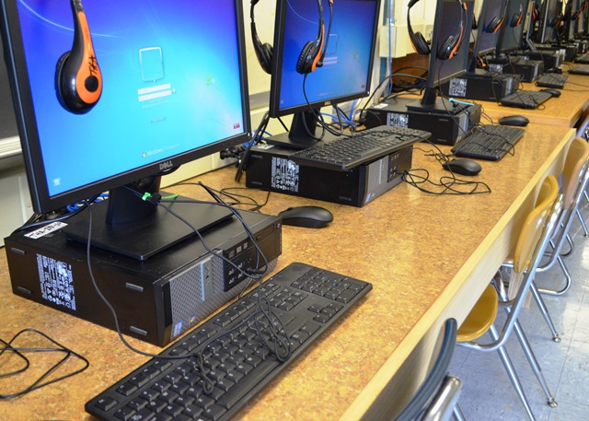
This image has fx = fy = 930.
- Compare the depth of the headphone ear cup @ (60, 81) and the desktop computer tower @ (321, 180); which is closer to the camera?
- The headphone ear cup.
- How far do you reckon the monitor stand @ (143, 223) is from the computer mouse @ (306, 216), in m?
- It's about 0.393m.
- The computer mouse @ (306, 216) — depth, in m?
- Depth: 1.839m.
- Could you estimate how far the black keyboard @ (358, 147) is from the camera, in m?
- Its depth is about 1.994m.
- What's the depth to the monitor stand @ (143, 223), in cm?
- It's 156.3cm away.
